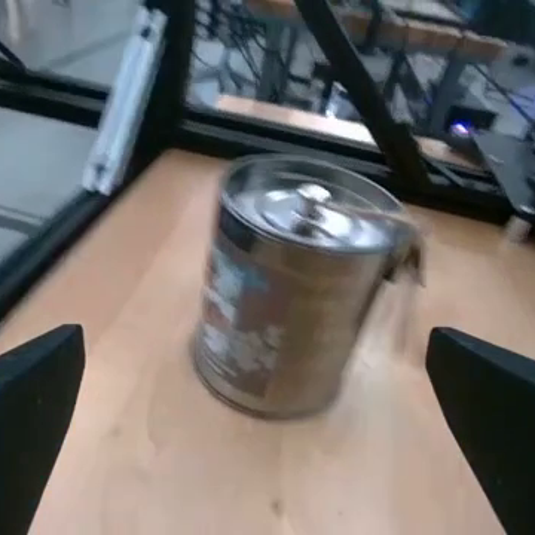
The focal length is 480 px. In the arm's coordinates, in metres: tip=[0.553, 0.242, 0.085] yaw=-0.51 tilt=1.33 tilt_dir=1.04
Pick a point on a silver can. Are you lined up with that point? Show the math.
Silver can: pixel (293, 283)
Where the gripper would land if lowered straight down: below the picture
Gap right in the picture ≈ 0.019 m
Gap up in the picture ≈ 0.059 m
Picture right, in the arm's axes = (cos(yaw), sin(yaw)) = (cos(-0.51), sin(-0.51)) = (0.873, -0.488)
Picture up, in the arm's axes = (-sin(yaw), cos(yaw)) = (0.488, 0.873)
Move = gap right * picture right + gap up * picture up = 0.019 * (0.873, -0.488) + 0.059 * (0.488, 0.873) = (0.045, 0.042) m
New position = tip + move = (0.553, 0.242) + (0.045, 0.042) = (0.598, 0.284) m
Length of the move = sqrt(0.045^2 + 0.042^2) = 0.062 m
Lined up (within 0.02 m)? 0.062 >= 0.02, so no
